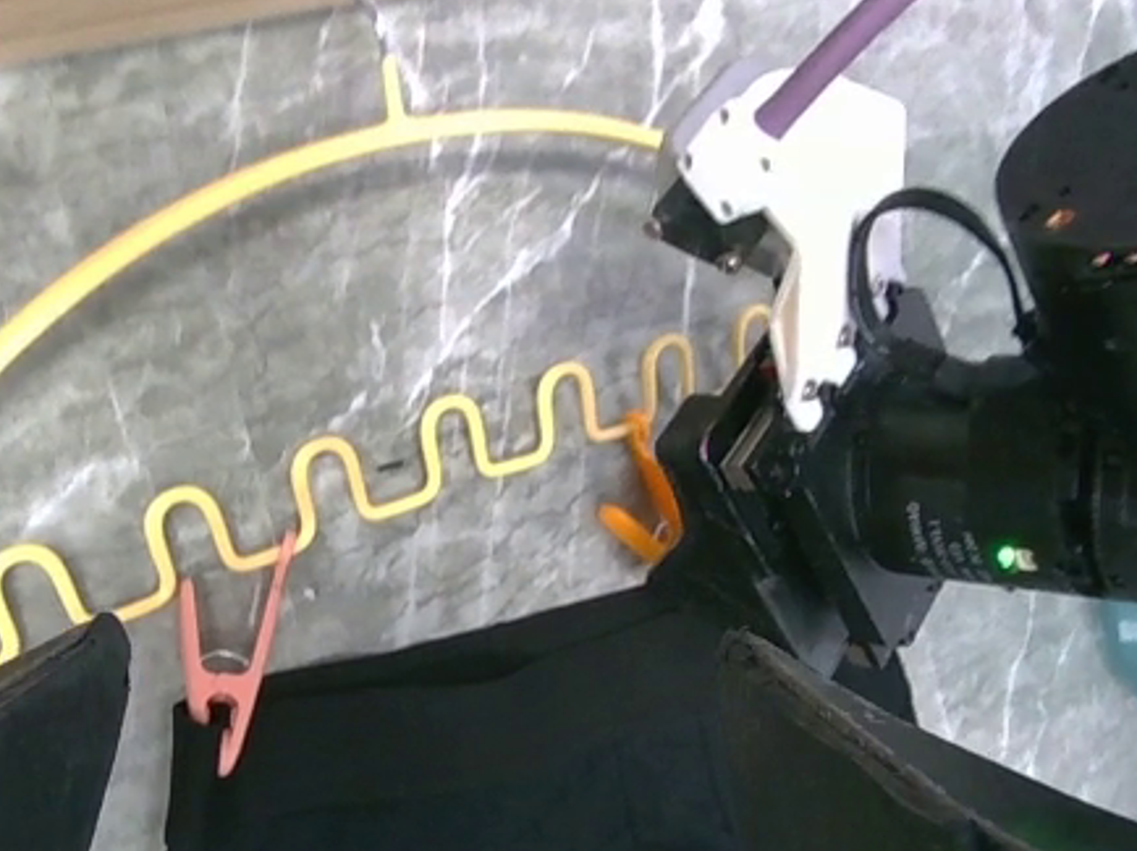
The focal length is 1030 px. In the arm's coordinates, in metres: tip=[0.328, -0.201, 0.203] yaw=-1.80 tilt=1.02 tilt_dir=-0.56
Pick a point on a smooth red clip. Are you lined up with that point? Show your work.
Smooth red clip: pixel (210, 687)
Where the gripper would land if it went straight down: (161, 614)
Offset right in the picture ≈ 0.011 m
Offset up in the picture ≈ -0.022 m
Picture right, in the arm's axes = (cos(yaw), sin(yaw)) = (cos(-1.80), sin(-1.80)) = (-0.227, -0.974)
Picture up, in the arm's axes = (-sin(yaw), cos(yaw)) = (0.974, -0.227)
Move = offset right · picture right + offset up · picture up = 0.011 · (-0.227, -0.974) + (-0.022) · (0.974, -0.227) = (-0.024, -0.006) m
Goal = tip + move = (0.328, -0.201) + (-0.024, -0.006) = (0.304, -0.207) m
Distance to move = √((-0.024)² + (-0.006)²) = 0.025 m
Lined up (within 0.02 m)? 0.025 ≥ 0.02, so no
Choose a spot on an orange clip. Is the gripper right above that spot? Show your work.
Orange clip: pixel (640, 535)
Where the gripper would land if it went straight down: (161, 614)
Offset right in the picture ≈ 0.175 m
Offset up in the picture ≈ 0.030 m
Picture right, in the arm's axes = (cos(yaw), sin(yaw)) = (cos(-1.80), sin(-1.80)) = (-0.227, -0.974)
Picture up, in the arm's axes = (-sin(yaw), cos(yaw)) = (0.974, -0.227)
Move = offset right · picture right + offset up · picture up = 0.175 · (-0.227, -0.974) + 0.030 · (0.974, -0.227) = (-0.011, -0.177) m
Goal = tip + move = (0.328, -0.201) + (-0.011, -0.177) = (0.317, -0.378) m
Distance to move = √((-0.011)² + (-0.177)²) = 0.177 m
Lined up (within 0.02 m)? 0.177 ≥ 0.02, so no
